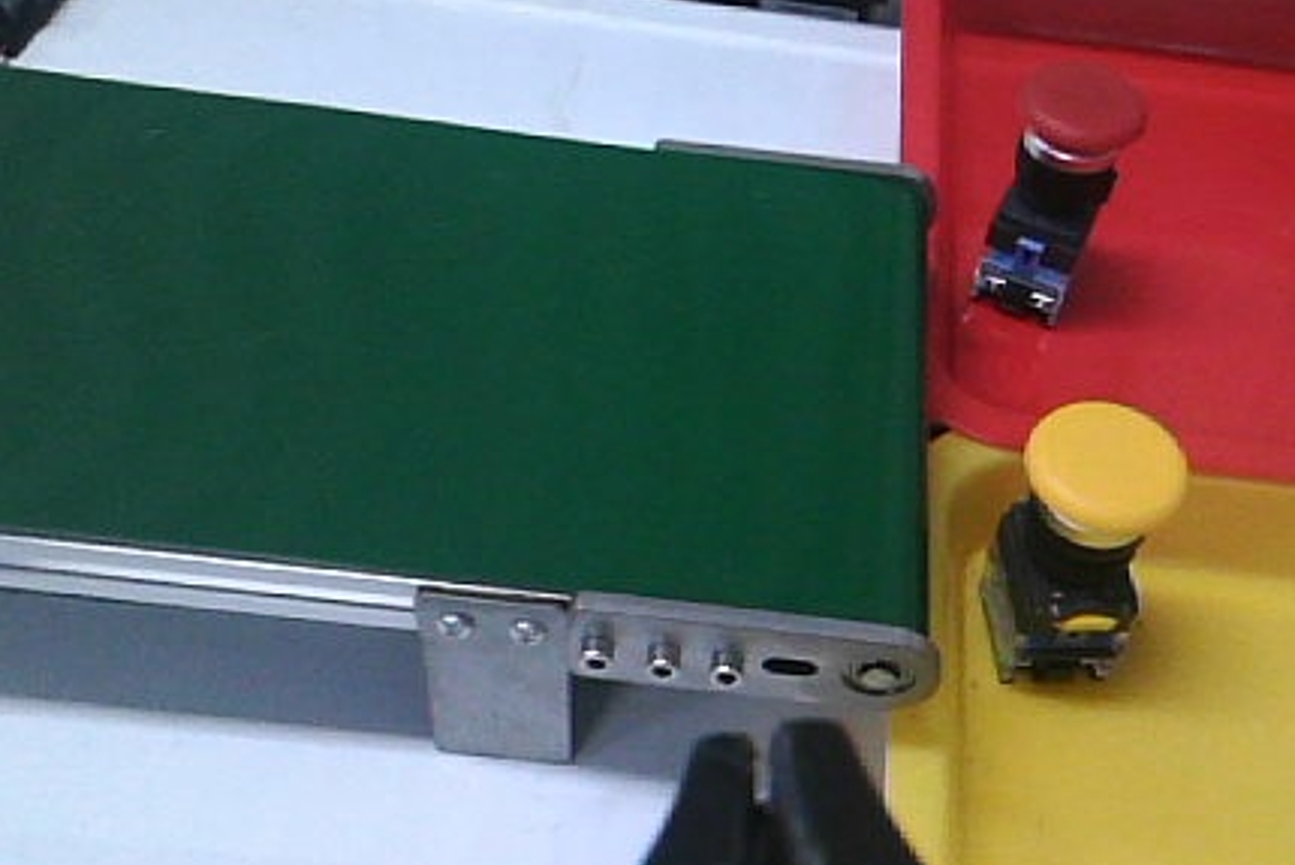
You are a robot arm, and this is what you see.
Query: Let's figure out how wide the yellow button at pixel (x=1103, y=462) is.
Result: 3.6 centimeters.
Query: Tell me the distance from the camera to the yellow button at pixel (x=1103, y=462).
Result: 34.5 centimeters.
